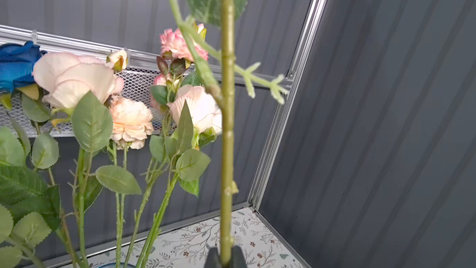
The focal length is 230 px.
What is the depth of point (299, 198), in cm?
77.5
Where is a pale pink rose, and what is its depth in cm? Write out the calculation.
Location: (130, 113)
Edges: (130, 100), (132, 148)
Size in the image = sqrt((132 - 130)^2 + (148 - 100)^2) = 48 px
True size: about 6.3 cm
Depth = focal length * true size / size in the image = 230 * 6.3 / 48 = 30.2 cm
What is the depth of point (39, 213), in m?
0.228
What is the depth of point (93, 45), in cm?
41.8
